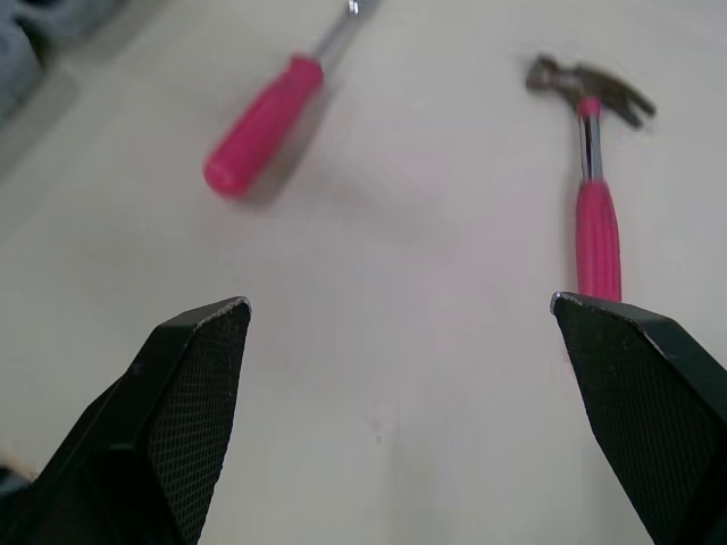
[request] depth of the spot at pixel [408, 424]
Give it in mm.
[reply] 180 mm
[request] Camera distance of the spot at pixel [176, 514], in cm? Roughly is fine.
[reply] 6 cm
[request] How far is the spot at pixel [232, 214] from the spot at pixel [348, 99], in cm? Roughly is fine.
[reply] 9 cm
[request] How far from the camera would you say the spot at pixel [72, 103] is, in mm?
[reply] 208 mm
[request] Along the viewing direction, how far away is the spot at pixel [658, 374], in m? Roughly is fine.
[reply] 0.07 m
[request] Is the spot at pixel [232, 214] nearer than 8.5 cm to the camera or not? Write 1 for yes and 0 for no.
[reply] 0
